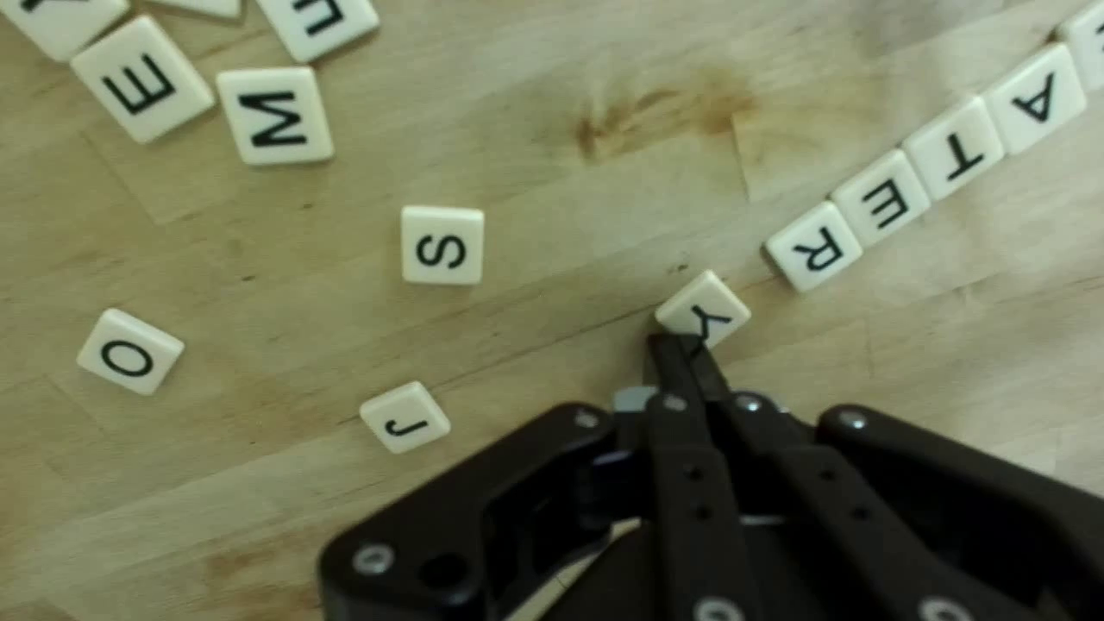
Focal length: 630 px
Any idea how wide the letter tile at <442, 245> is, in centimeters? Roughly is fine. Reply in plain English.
The breadth of the letter tile at <442, 245> is about 2 centimeters.
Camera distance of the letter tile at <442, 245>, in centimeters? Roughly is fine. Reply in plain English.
From the lens, the letter tile at <442, 245> is about 15 centimeters away.
